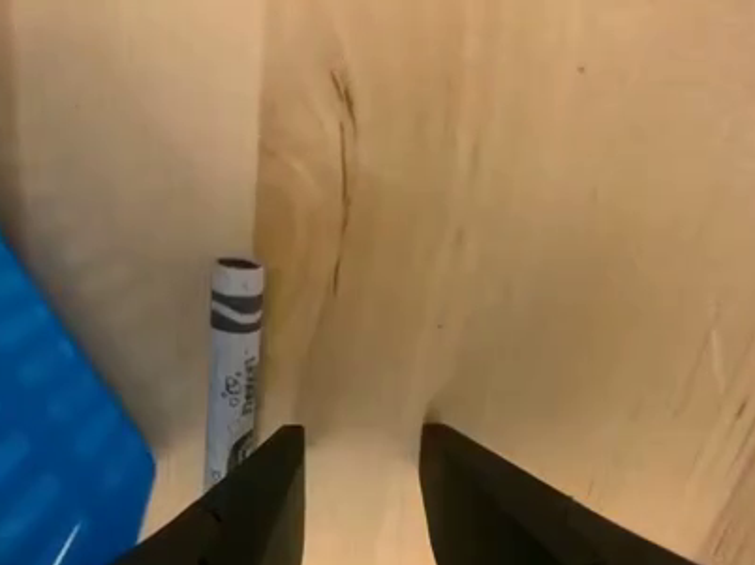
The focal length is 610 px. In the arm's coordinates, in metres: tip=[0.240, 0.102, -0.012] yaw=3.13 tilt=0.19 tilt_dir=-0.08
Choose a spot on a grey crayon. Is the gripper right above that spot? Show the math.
Grey crayon: at (233, 372)
Where the gripper would land: (373, 444)
Offset right in the picture ~ -0.023 m
Offset up in the picture ~ 0.016 m
Picture right, in the arm's axes = (cos(yaw), sin(yaw)) = (cos(3.13), sin(3.13)) = (-1.000, 0.012)
Picture up, in the arm's axes = (-sin(yaw), cos(yaw)) = (-0.012, -1.000)
Move = offset right * picture right + offset up * picture up = -0.023 * (-1.000, 0.012) + 0.016 * (-0.012, -1.000) = (0.023, -0.016) m
Goal = tip + move = (0.240, 0.102) + (0.023, -0.016) = (0.263, 0.086) m
Distance to move = sqrt(0.023**2 + (-0.016)**2) = 0.028 m
Lined up (within 0.02 m)? 0.028 >= 0.02, so no
